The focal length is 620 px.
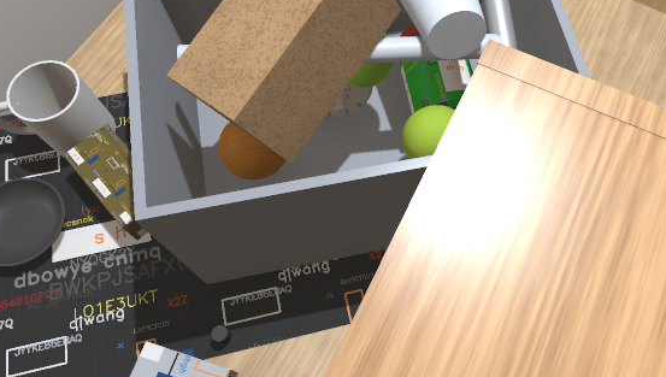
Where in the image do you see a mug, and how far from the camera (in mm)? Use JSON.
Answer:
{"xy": [47, 99], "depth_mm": 765}

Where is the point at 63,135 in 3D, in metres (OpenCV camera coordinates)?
(-0.298, -0.059, 0.721)

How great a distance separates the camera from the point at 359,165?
0.747 meters

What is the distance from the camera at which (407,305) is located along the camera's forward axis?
10.90 inches

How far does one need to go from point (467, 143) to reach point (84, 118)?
0.544m

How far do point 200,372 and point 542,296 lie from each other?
1.471 feet

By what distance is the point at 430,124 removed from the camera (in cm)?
63.5

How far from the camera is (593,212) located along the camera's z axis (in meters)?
0.286

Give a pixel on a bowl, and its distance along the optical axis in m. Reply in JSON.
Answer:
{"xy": [16, 222], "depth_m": 0.750}

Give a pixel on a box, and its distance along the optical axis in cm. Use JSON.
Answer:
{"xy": [289, 35], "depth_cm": 51.9}

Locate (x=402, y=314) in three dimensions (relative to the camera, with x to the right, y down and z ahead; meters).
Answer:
(0.032, 0.057, 0.275)

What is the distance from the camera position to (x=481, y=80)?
31.7 cm

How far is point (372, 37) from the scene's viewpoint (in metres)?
0.590

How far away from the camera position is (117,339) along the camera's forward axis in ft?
2.279

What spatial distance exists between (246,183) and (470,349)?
20.21 inches

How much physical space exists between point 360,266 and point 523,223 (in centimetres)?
42.7

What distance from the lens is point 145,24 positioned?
61.1 centimetres
